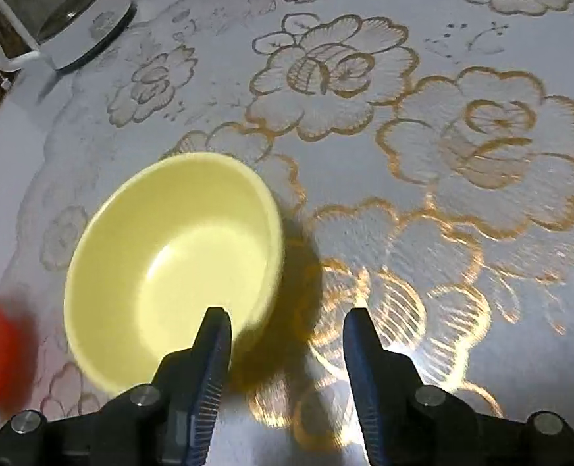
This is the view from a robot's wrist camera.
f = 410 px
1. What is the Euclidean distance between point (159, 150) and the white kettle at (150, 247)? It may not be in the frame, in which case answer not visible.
not visible
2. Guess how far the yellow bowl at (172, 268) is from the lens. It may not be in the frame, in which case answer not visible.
Roughly 21.2 cm.
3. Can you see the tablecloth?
Yes.
